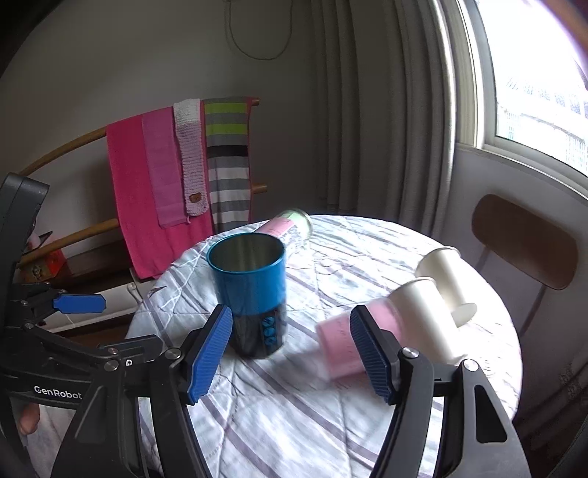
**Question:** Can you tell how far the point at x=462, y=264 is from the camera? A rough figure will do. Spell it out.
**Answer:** Twenty-three centimetres

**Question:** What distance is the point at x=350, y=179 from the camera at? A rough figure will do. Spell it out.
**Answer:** One hundred twelve centimetres

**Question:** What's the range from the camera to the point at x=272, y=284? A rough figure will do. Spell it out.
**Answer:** Seventeen centimetres

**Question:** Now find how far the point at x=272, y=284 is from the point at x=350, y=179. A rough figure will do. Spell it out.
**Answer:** One hundred nine centimetres

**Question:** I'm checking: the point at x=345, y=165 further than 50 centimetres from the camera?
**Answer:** Yes

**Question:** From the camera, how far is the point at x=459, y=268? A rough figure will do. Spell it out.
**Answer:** Twenty-two centimetres

